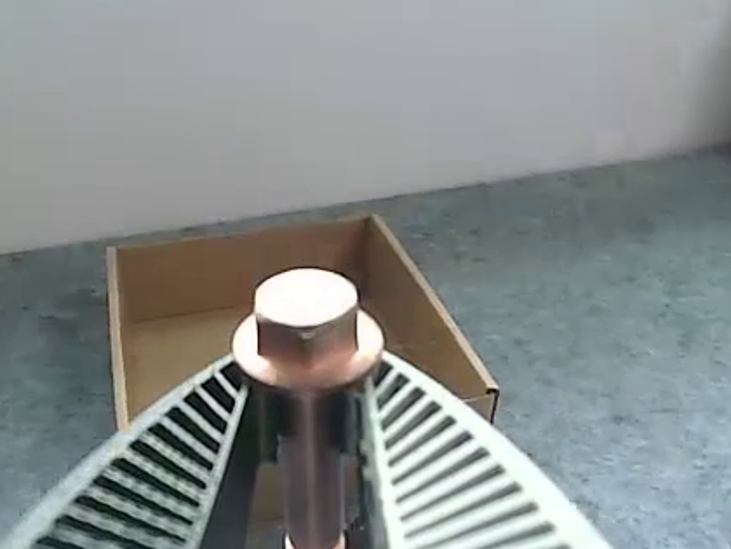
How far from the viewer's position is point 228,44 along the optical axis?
47.1 cm

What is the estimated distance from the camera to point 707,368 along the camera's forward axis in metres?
0.43

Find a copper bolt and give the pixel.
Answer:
(305, 347)

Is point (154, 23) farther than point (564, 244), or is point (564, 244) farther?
point (564, 244)

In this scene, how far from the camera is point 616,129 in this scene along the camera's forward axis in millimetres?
615

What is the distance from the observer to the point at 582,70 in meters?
0.57

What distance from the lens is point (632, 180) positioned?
61.4cm

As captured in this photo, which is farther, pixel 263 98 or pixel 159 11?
pixel 263 98

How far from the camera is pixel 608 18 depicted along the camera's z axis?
1.828ft

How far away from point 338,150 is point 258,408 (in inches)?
16.97

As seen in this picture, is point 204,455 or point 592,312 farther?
point 592,312

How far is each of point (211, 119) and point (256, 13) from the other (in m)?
0.07

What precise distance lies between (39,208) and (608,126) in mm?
416

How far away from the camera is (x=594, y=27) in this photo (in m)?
0.56

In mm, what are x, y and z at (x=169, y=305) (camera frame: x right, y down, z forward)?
(-108, 17, 430)

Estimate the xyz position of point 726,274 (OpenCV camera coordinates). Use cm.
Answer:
(22.4, 0.0, 50.6)

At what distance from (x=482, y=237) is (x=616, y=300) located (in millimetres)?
99

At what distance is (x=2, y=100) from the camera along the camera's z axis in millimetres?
440
